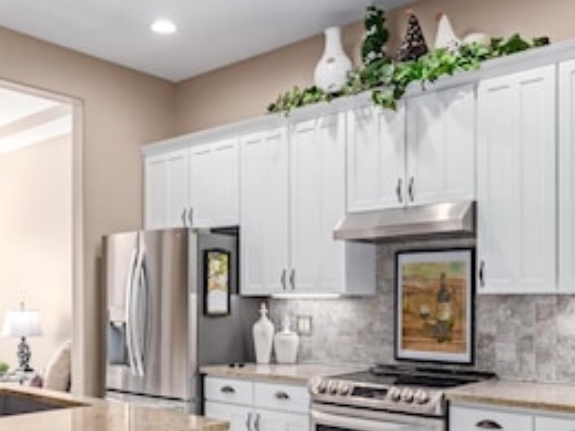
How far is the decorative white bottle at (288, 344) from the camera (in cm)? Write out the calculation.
Edge pixels: (286, 318), (286, 364)
Real size ≈ 30.2 cm
Size in the image = 364 − 318 = 46 px
Focal length ≈ 690 px
Distance from the camera = focal length × real size / size in the image = 690 × 30.2 / 46 = 453.0 cm
